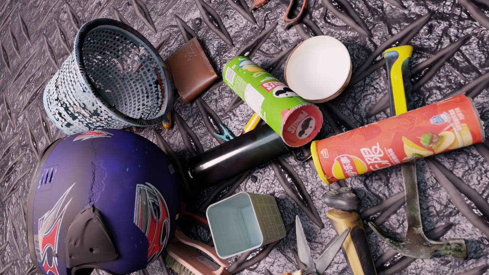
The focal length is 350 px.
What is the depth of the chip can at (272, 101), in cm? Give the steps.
Opposite edges: (232, 58), (313, 139)
Actual size across the line of sight ≈ 19.6 cm
Apparent size = √((313 - 232)² + (139 - 58)²) = 115 px
Distance = focal length · actual size / apparent size = 350 · 19.6 / 115 = 59.7 cm
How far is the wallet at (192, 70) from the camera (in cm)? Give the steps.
Opposite edges: (177, 49), (202, 92)
Actual size across the line of sight ≈ 10.8 cm
Apparent size = √((202 - 177)² + (92 - 49)²) = 50 px
Distance = focal length · actual size / apparent size = 350 · 10.8 / 50 = 75.6 cm
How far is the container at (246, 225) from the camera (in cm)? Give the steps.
Opposite edges: (210, 233), (279, 210)
Actual size across the line of sight ≈ 12.5 cm
Apparent size = √((279 - 210)² + (233 - 210)²) = 73 px
Distance = focal length · actual size / apparent size = 350 · 12.5 / 73 = 59.9 cm
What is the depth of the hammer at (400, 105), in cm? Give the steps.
Opposite edges: (387, 48), (443, 255)
Actual size across the line of sight ≈ 32.8 cm
Apparent size = √((443 - 387)² + (255 - 48)²) = 214 px
Distance = focal length · actual size / apparent size = 350 · 32.8 / 214 = 53.6 cm
